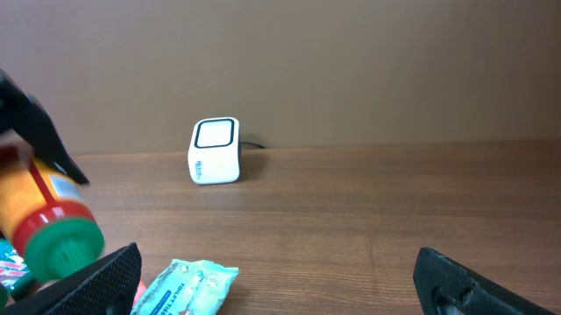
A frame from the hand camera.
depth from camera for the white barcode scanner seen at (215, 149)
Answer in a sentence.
The range from the camera to the white barcode scanner seen at (215, 149) is 0.508 meters.

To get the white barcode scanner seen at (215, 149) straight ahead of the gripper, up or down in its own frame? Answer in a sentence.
To aim directly at the white barcode scanner seen at (215, 149), the end effector must shift, in its own frame, down.

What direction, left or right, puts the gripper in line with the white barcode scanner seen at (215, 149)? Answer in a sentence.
Relative to the gripper, the white barcode scanner seen at (215, 149) is on the left.

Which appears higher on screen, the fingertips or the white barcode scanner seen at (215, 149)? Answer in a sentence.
In the picture, the white barcode scanner seen at (215, 149) appears higher than the fingertips.

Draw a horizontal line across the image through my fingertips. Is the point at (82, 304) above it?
No.

